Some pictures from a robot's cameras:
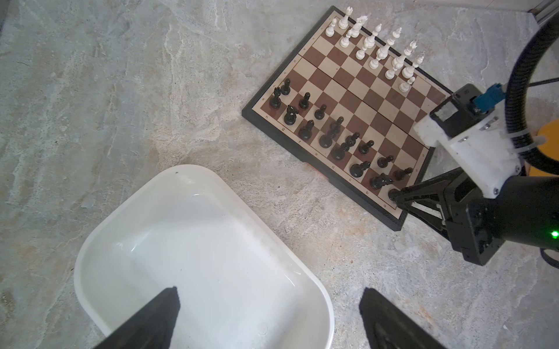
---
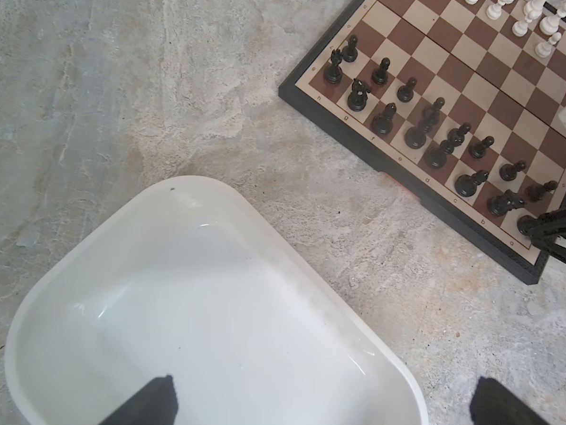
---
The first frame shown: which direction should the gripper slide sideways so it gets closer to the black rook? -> right
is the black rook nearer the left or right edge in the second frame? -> right
